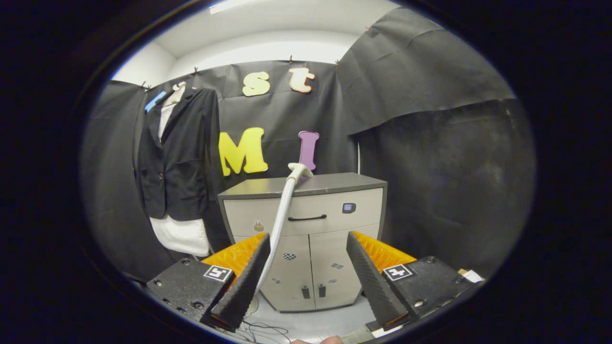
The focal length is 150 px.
The distance of the surface at column 351, row 271 from the surface at column 361, row 237 is about 22.4 inches.
In camera coordinates, the surface at column 351, row 154 has a depth of 39.9 inches.
Looking at the surface at column 360, row 256 and the surface at column 351, row 271, the camera sits closer to the surface at column 360, row 256.
The range from the camera to the surface at column 413, row 120 is 19.5 inches.
Measured in 3D, the distance from the surface at column 421, row 171 to the surface at column 351, row 154 is 21.9 inches.
The scene depth at the surface at column 421, row 171 is 19.9 inches.
